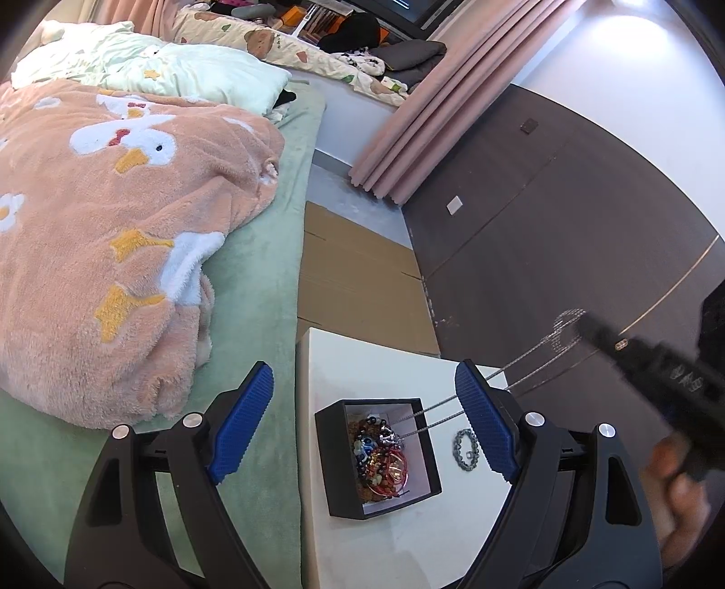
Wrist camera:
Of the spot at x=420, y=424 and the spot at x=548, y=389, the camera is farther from the spot at x=548, y=389.
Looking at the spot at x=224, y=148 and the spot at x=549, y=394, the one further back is the spot at x=549, y=394.
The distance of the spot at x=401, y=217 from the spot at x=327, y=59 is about 1145 millimeters.
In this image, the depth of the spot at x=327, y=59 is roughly 1129 millimeters.
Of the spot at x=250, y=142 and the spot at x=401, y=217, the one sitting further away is the spot at x=401, y=217.
